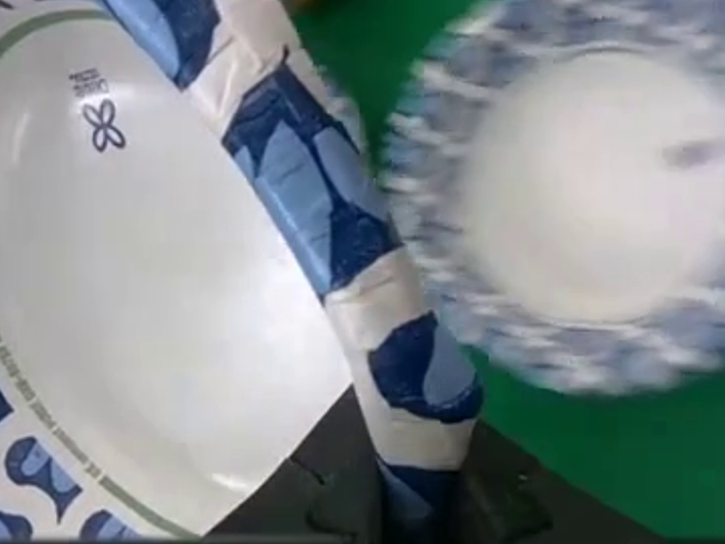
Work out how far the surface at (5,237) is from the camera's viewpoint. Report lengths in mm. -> 169 mm
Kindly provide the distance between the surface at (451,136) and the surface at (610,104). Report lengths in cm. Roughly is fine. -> 7 cm
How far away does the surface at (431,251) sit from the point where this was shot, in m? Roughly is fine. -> 0.32 m
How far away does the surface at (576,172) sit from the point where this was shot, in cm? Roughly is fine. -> 32 cm
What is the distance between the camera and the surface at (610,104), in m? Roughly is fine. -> 0.31 m
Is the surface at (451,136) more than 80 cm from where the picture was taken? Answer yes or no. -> No
